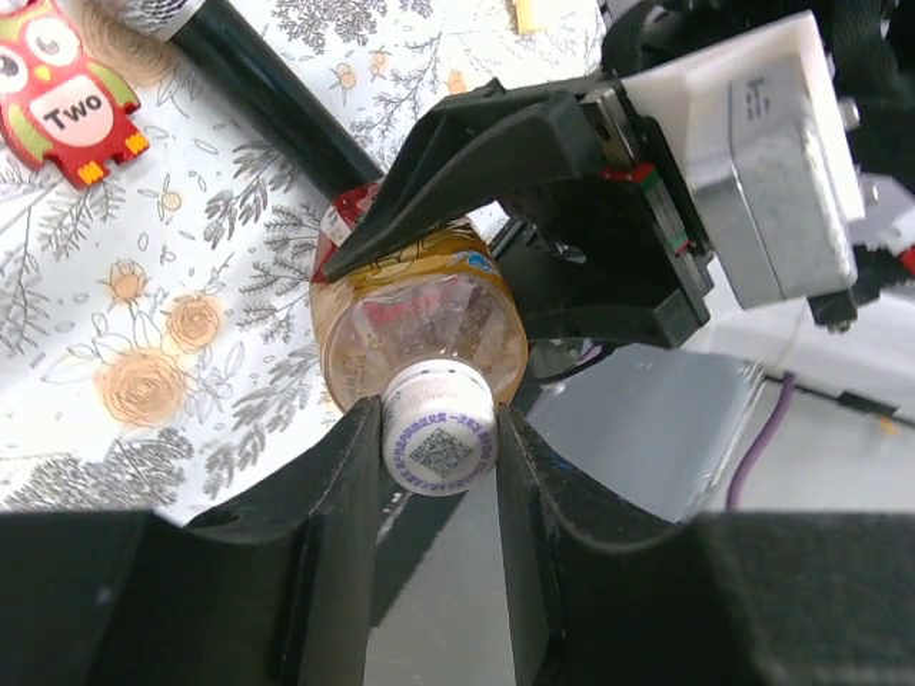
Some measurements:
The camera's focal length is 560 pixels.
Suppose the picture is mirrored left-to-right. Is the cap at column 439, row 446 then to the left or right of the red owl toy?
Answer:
left
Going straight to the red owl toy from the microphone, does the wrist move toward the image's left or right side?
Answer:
left
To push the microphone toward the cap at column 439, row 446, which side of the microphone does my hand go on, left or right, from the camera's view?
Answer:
left
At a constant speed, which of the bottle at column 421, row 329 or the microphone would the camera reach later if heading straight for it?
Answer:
the microphone
